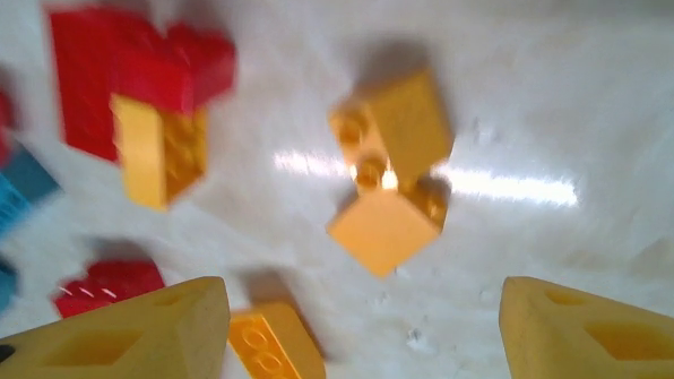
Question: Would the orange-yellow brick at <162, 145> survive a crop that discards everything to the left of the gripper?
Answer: no

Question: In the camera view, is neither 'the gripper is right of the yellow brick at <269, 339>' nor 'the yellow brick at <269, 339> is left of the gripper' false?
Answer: yes

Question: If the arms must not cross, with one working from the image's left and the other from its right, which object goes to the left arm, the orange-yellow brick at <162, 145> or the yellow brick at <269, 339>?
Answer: the orange-yellow brick

